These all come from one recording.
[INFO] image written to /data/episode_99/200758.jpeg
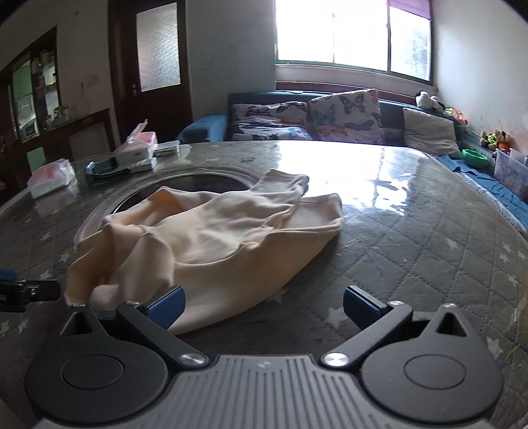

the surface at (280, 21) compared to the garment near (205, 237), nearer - the garment near (205, 237)
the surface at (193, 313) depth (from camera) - 0.19 meters
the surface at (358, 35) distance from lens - 2.04 meters
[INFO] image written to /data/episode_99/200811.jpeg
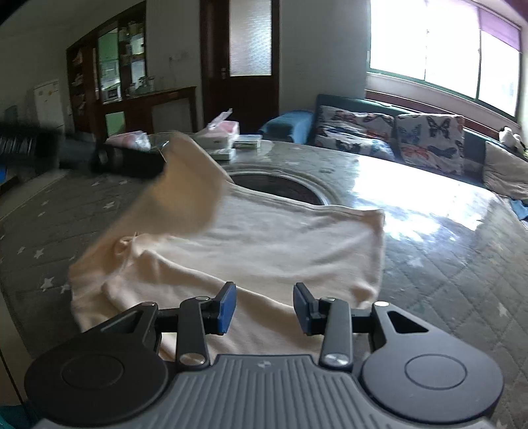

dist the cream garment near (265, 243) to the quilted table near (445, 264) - 0.24 meters
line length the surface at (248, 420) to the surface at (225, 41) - 2.93 meters
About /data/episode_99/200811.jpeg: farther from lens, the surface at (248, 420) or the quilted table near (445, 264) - the quilted table near (445, 264)
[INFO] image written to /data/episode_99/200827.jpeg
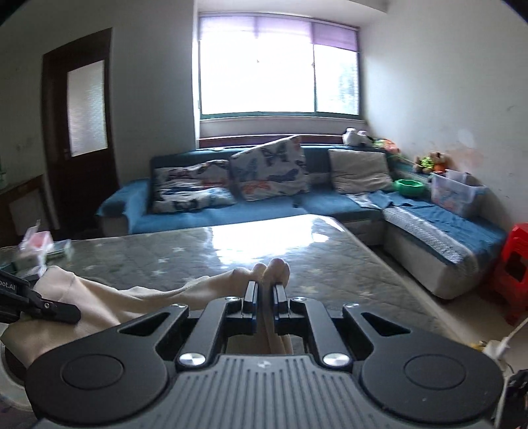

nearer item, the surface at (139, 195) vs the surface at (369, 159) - the surface at (139, 195)
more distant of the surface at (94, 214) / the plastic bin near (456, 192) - the surface at (94, 214)
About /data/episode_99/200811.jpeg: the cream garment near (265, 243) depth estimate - 0.29 meters
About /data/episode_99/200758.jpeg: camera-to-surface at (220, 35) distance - 1.62 meters
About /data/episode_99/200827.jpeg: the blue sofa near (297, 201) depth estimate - 1.77 meters
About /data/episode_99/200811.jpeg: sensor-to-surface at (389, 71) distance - 2.01 meters
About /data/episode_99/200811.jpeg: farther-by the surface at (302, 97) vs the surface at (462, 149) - 0.55 meters
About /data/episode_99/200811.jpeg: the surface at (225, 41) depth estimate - 2.07 meters
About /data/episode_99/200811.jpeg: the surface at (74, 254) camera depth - 0.27 meters
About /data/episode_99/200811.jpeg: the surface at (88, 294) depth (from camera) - 0.20 meters
